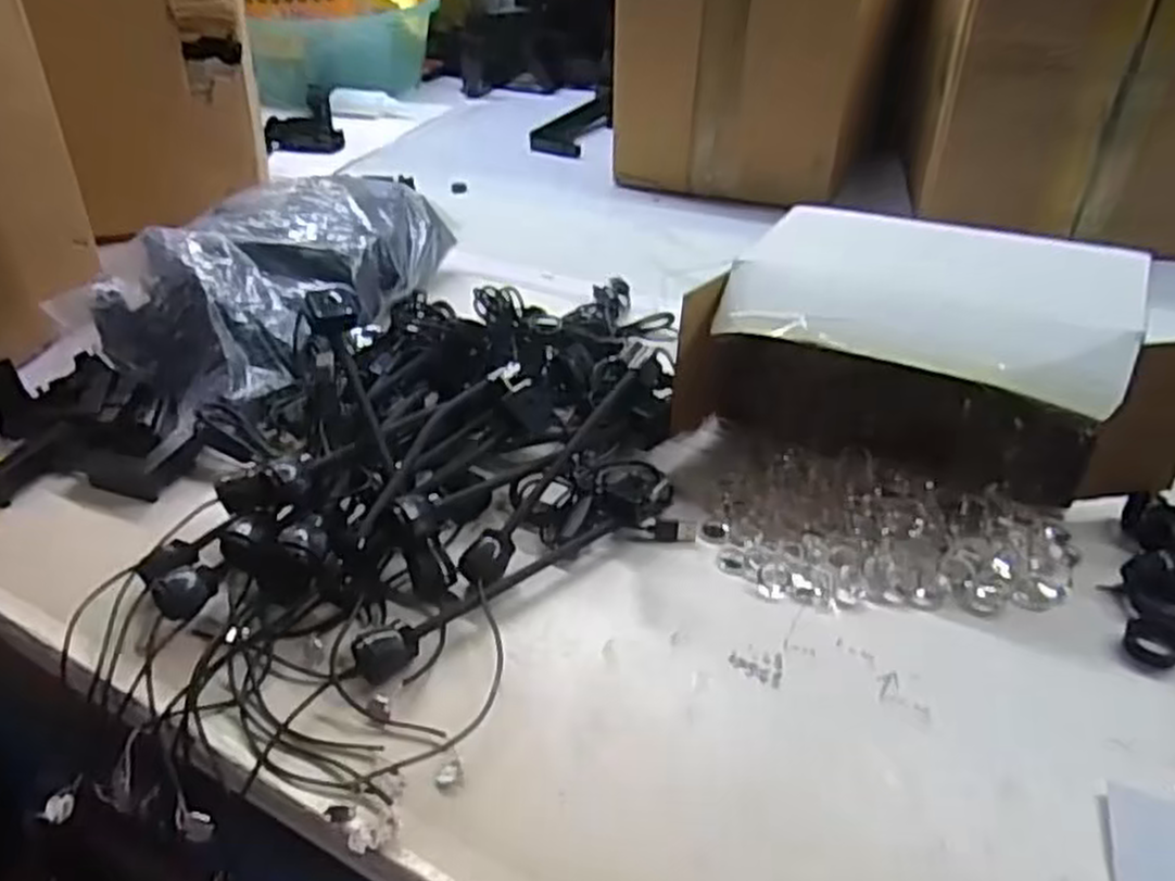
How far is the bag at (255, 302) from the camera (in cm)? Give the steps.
Edge pixels: (114, 365), (414, 185)
True span ≈ 32.1 cm
Span in the image = √((414 - 114)² + (365 - 185)²) = 350 px
Focal length ≈ 860 px
Distance from the camera = focal length · true span / span in the image = 860 · 32.1 / 350 = 78.9 cm
